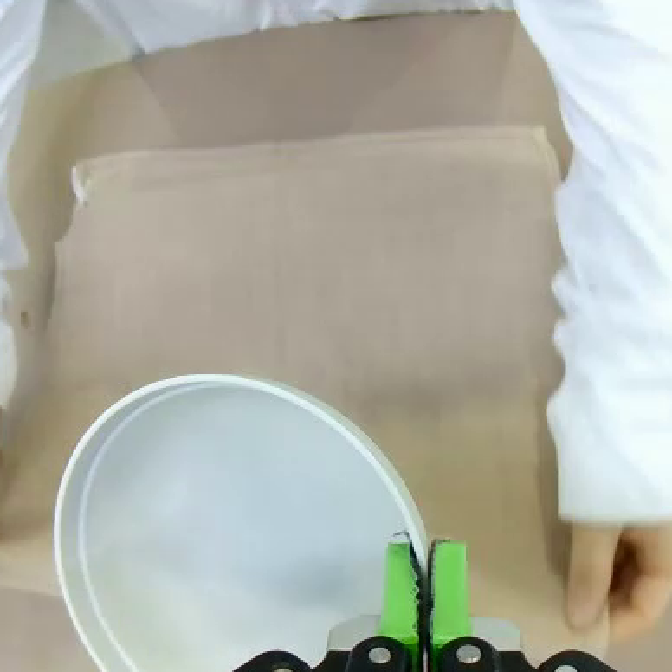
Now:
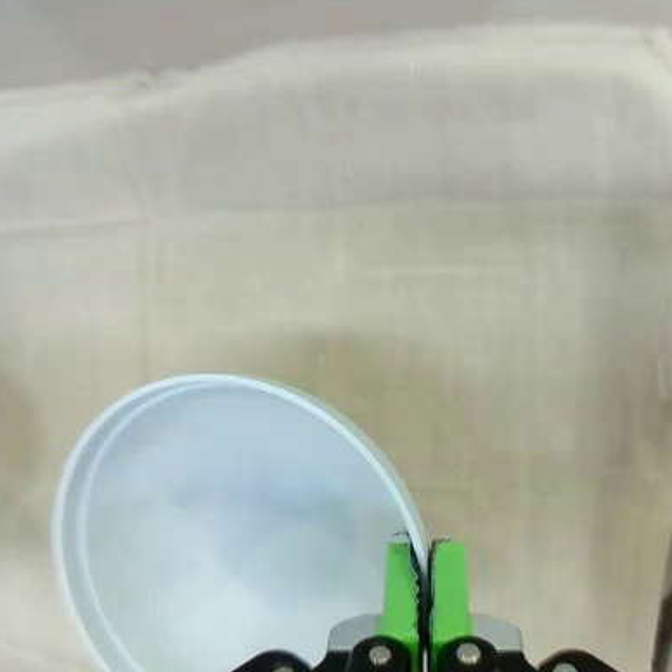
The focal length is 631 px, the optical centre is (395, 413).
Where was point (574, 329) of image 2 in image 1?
[549, 292]
